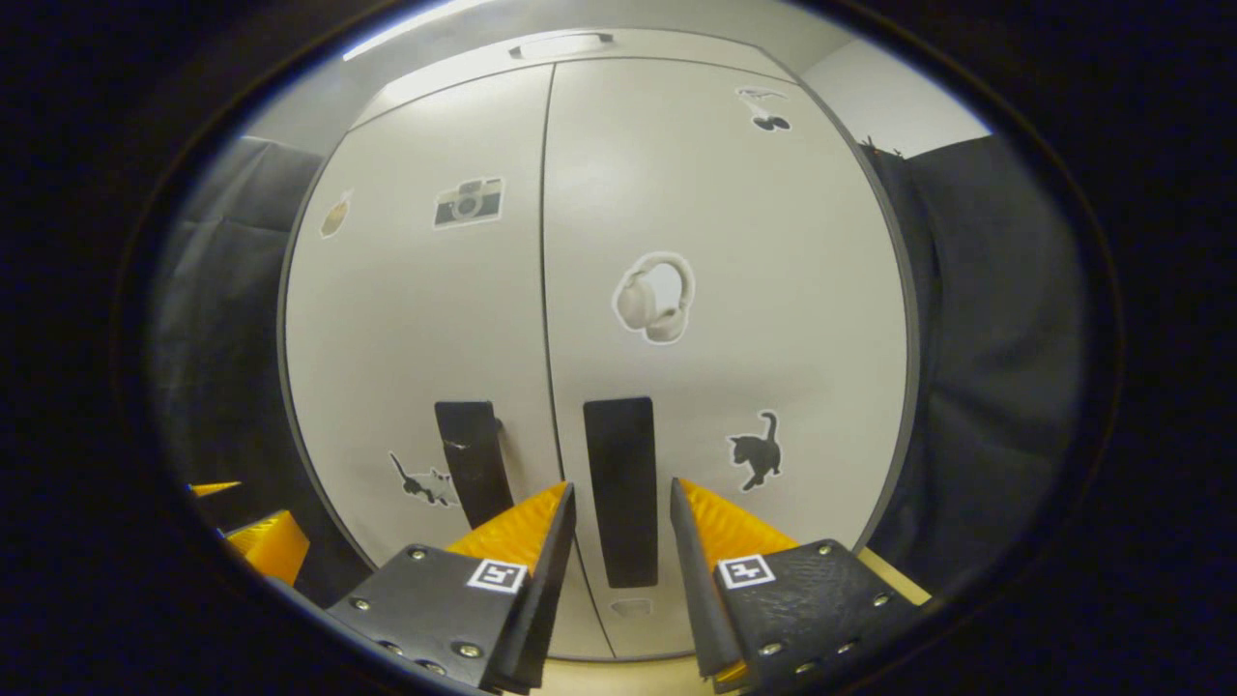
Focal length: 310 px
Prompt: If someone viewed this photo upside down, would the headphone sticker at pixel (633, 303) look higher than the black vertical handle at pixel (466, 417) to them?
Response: no

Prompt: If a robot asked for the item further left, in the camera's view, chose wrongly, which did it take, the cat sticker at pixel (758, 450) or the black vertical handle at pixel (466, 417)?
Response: the cat sticker

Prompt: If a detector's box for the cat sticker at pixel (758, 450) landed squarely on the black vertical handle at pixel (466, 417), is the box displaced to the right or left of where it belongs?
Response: left

